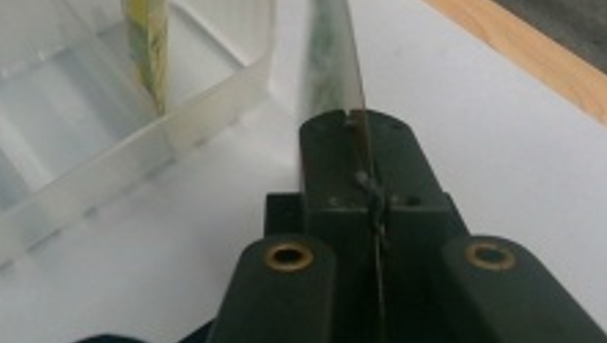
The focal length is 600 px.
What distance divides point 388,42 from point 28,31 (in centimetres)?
23.9

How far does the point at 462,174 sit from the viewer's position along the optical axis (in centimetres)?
35.7

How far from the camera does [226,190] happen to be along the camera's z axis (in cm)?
34.5

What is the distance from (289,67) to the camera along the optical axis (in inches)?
15.68

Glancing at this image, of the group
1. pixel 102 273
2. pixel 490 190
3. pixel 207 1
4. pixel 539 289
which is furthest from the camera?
pixel 207 1

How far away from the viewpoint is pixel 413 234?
80mm

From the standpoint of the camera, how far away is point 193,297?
0.311 metres

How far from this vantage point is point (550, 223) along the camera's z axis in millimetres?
341

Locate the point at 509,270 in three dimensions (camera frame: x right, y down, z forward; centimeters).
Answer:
(2.3, 1.1, 6.9)

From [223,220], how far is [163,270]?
42mm

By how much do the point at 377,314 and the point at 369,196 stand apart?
0.052 ft

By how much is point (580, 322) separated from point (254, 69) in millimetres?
292

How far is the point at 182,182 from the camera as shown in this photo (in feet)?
1.136

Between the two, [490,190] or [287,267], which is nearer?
[287,267]

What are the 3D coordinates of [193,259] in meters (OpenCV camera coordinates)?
(-0.058, 0.046, 0.321)

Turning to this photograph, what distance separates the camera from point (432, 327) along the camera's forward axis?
3.08 inches

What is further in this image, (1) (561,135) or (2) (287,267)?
(1) (561,135)

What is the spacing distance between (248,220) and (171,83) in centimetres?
11.5

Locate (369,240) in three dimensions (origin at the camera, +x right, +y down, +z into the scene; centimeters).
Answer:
(0.9, 0.9, 8.0)

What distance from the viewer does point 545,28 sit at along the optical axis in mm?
1369

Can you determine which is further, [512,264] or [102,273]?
[102,273]

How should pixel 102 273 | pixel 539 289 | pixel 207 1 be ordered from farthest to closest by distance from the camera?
pixel 207 1
pixel 102 273
pixel 539 289

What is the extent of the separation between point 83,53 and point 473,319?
386 mm
